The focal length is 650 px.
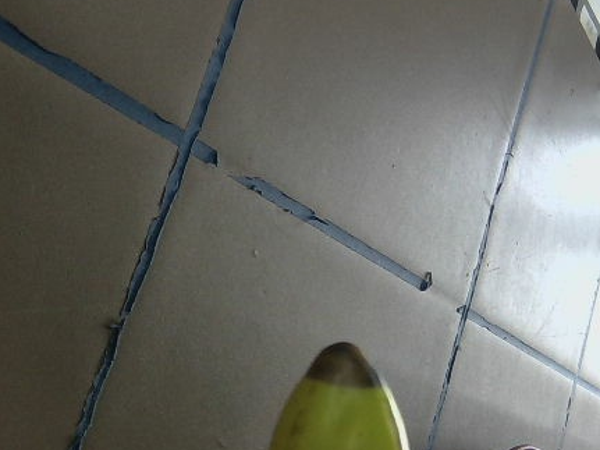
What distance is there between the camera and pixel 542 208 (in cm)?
78.1

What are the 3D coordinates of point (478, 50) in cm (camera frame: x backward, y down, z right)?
(-62.0, -16.5, 16.9)

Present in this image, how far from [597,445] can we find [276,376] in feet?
2.774

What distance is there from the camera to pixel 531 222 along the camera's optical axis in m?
0.760

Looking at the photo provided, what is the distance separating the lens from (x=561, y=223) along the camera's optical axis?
835mm

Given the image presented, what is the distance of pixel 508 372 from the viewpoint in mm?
757

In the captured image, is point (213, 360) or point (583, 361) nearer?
point (213, 360)

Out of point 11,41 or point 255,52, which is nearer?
point 11,41

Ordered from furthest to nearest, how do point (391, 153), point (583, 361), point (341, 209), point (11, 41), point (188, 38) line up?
point (583, 361) > point (391, 153) > point (341, 209) > point (188, 38) > point (11, 41)

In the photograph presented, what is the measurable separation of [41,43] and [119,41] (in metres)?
0.043

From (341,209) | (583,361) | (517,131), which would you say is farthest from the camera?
(583,361)

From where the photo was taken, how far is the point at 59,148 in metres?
0.313

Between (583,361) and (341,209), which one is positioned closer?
(341,209)

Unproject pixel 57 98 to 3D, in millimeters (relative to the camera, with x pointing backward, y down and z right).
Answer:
(-310, -61, -116)

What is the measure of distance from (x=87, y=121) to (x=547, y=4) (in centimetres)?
59.2

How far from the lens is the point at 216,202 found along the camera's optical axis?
39.2cm

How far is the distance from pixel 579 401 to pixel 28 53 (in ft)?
3.071

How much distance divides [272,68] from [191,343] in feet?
0.591

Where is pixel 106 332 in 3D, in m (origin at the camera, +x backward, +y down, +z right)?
(-0.343, 0.057, -0.103)

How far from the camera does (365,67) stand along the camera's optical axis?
0.490 metres

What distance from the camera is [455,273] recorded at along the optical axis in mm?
634

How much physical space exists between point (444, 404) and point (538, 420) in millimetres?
277

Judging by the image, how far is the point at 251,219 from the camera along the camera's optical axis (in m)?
0.416
